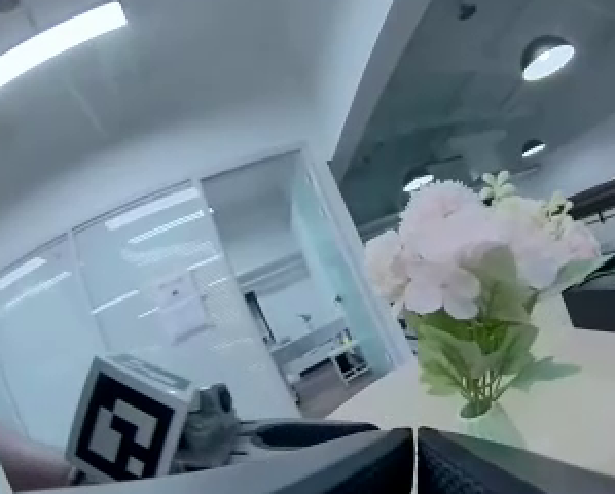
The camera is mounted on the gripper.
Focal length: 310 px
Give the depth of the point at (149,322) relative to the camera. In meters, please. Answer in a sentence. Its depth is about 2.45 m.
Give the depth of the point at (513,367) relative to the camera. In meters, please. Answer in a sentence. Its depth is about 0.16 m.
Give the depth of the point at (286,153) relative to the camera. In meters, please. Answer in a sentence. Its depth is about 2.66 m.
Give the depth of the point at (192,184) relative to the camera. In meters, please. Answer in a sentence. Its depth is about 2.67 m.
